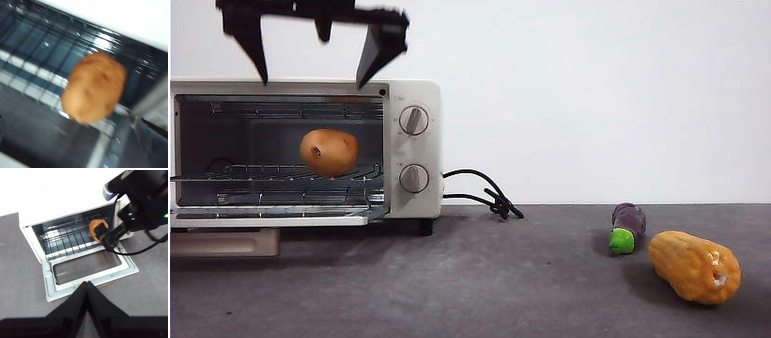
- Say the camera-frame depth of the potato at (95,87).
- Roughly 19.5 centimeters from the viewpoint.
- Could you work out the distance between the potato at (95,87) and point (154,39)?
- Close to 7.5 centimeters.
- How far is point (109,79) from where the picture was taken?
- It's 20.0 centimeters away.
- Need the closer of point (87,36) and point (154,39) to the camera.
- It's point (154,39).
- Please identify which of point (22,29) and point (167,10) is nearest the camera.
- It looks like point (167,10) is nearer.
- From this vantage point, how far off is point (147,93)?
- Depth: 21.4 centimeters.
